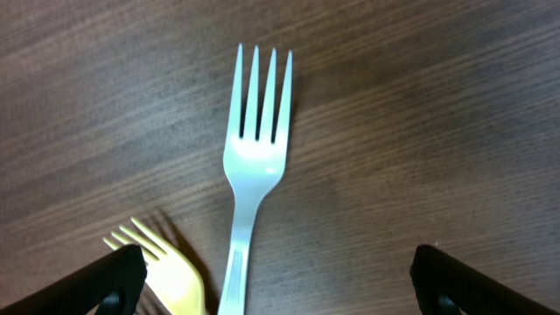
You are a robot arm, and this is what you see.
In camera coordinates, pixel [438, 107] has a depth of 12 centimetres.
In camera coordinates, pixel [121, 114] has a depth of 13 centimetres.
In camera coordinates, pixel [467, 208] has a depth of 13 centimetres.
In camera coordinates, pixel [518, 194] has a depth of 12 centimetres.
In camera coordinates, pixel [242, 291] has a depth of 14 centimetres.
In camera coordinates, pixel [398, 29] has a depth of 11 centimetres.
